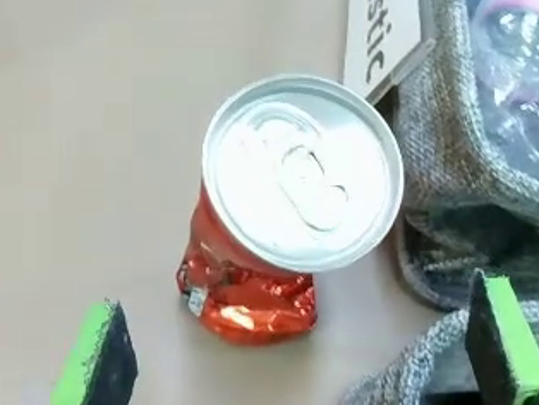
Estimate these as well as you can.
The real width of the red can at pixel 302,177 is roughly 0.05 m.
